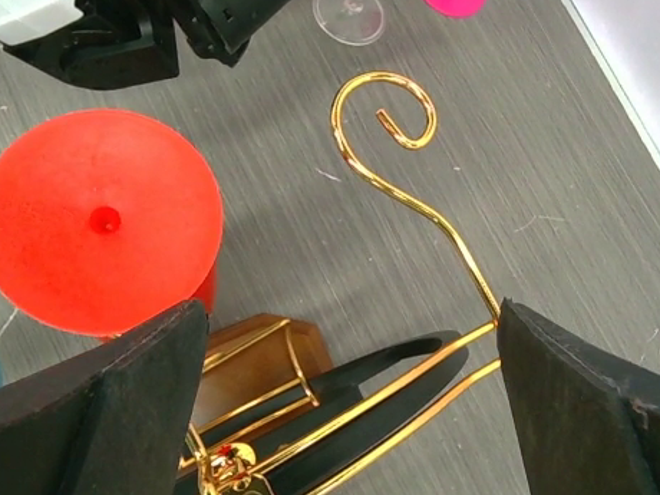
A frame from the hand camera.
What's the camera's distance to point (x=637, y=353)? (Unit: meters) 0.513 meters
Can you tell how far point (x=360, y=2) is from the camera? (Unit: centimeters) 55.1 centimeters
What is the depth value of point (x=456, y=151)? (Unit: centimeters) 53.0 centimeters
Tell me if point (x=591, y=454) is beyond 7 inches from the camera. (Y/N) N
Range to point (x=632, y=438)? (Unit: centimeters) 7.6 centimeters
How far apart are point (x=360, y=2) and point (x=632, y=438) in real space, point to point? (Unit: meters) 0.545 meters
